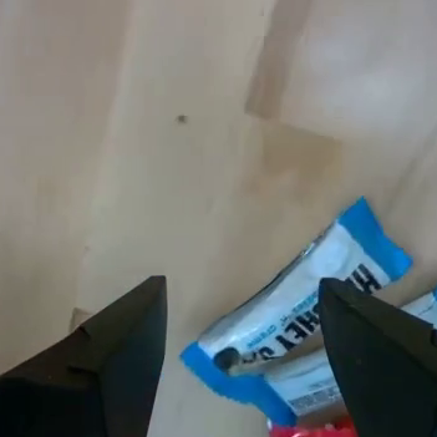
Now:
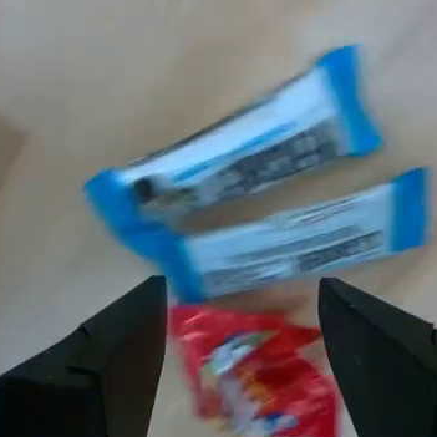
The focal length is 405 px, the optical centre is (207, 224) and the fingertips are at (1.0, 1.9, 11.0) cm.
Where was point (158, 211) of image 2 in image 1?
[243, 368]
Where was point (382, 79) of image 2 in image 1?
[392, 215]
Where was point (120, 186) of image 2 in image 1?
[207, 359]
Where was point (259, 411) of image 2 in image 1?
out of view
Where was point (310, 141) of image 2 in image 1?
[355, 281]
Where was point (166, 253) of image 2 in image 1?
[258, 395]
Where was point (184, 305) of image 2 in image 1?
[280, 428]
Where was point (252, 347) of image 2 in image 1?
out of view
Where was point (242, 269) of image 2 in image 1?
[318, 393]
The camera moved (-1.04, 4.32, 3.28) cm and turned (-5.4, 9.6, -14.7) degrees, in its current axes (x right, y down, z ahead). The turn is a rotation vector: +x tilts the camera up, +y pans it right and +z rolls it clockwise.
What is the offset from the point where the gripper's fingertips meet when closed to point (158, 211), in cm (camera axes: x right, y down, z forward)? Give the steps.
Match in image 1: (243, 368)
Lens distortion: small
With the camera's turn undone = (243, 368) rotated by (5.4, -9.6, 14.7) degrees = (143, 323)
Parallax in y = 323 − 211 = 112 px
Pixels from centre = 323 − 224 = 99 px
Depth = (focal length × move down − pixels from centre × move ahead) ÷ parallax = (405 × 4.32 − 99 × 3.28) ÷ 112 = (1749.6 − 324.72) ÷ 112 = 1424.88 ÷ 112 = 12.7 cm
Right of the camera = (x − centre x) × depth ÷ focal length = (158 − 207) × 12.7 ÷ 405 = -1.5 cm
Down from the camera = (y − centre y) × depth ÷ focal length = (211 − 224) × 12.7 ÷ 405 = -0.4 cm
Offset = (right, down, depth) − fingertips = (-1.5, -0.4, 12.7) − (1.0, 1.9, 11.0) = (-2.5, -2.3, 1.7) cm
Would closing now pinch that exact spot? no
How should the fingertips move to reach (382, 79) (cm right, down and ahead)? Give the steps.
Match in image 1: (392, 215)
Lens distortion: small
With the camera's turn undone = (392, 215) rotated by (5.4, -9.6, 14.7) degrees = (317, 215)
Parallax in y = 215 − 79 = 136 px
Pixels from centre = 215 − 224 = -9 px
Depth = (focal length × move down − pixels from centre × move ahead) ÷ parallax = (405 × 4.32 − (-9) × 3.28) ÷ 136 = (1749.6 − (-29.52)) ÷ 136 = 1779.12 ÷ 136 = 13.1 cm
Right of the camera = (x − centre x) × depth ÷ focal length = (382 − 207) × 13.1 ÷ 405 = 5.7 cm
Down from the camera = (y − centre y) × depth ÷ focal length = (79 − 224) × 13.1 ÷ 405 = -4.7 cm
Offset = (right, down, depth) − fingertips = (5.7, -4.7, 13.1) − (1.0, 1.9, 11.0) = (4.7, -6.6, 2.1) cm
Would closing now pinch that exact spot? no
